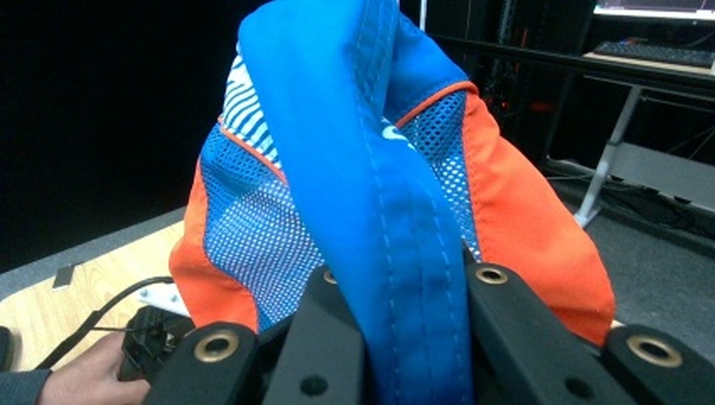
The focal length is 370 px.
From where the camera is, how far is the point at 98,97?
4.042 ft

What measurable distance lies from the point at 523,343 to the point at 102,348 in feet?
1.56

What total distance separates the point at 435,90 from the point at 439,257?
6.3cm

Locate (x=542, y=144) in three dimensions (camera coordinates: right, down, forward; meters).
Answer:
(0.943, -0.299, 1.844)

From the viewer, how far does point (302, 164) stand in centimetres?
7.5

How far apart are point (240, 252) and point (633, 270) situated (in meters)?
1.74

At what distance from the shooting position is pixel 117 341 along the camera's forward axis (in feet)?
1.31

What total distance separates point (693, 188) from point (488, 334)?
6.095 feet

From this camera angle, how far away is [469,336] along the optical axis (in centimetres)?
7.1

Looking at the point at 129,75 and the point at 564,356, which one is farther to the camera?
the point at 129,75

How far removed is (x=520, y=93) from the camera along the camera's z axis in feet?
6.37

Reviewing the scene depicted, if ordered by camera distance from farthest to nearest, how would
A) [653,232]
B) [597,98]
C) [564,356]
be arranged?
1. [597,98]
2. [653,232]
3. [564,356]

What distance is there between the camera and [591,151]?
2.00 metres

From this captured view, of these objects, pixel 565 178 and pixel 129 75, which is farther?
pixel 565 178

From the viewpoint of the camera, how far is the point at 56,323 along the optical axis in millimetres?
499

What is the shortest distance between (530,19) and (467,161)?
2.07m

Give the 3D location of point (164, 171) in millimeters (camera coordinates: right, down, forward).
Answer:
(-787, -132, 1498)

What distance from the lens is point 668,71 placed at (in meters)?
0.89

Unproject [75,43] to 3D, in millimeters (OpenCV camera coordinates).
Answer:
(-874, -499, 1130)

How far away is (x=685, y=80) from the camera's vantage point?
2.818ft

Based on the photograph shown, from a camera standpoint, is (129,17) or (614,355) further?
(129,17)

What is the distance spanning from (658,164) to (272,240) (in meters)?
1.83

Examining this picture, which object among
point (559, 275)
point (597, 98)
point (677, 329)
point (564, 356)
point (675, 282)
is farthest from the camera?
point (597, 98)
